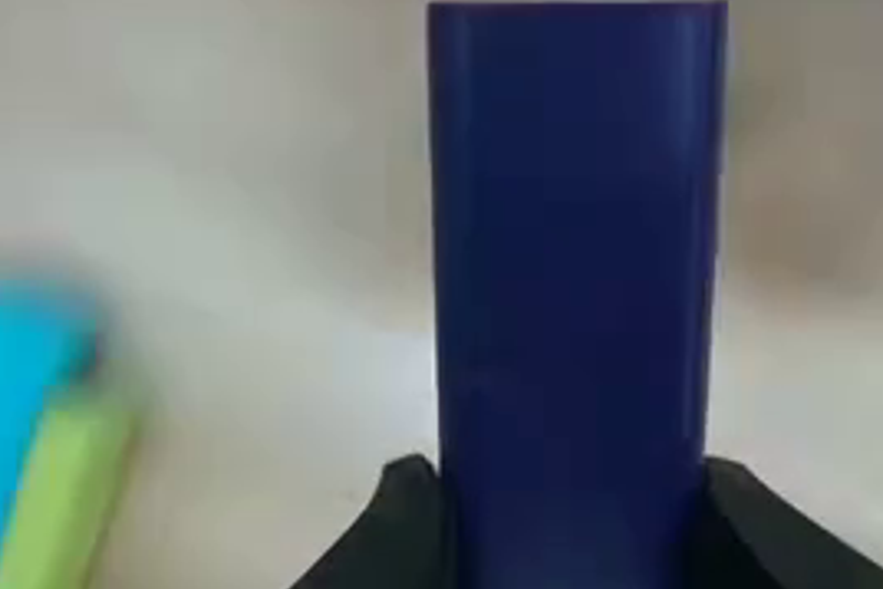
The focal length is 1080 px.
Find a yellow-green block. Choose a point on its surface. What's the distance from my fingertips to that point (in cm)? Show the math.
Where the fingertips would meet: pixel (589, 518), depth ≈ 10.9 cm
Yellow-green block: pixel (84, 429), depth ≈ 22.3 cm
Forward = object depth - fingertip depth = 22.3 - 10.9 = 11.4 cm
Right of the fingertips ≈ -9.4 cm
Down from the fingertips ≈ 0.1 cm
Distance = sqrt(forward^2 + right^2 + down^2) = sqrt(11.4^2 + (-9.4)^2 + 0.1^2) = 14.8 cm
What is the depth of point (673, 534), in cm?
9.6
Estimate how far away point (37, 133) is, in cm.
23.4
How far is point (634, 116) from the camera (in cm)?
8.5
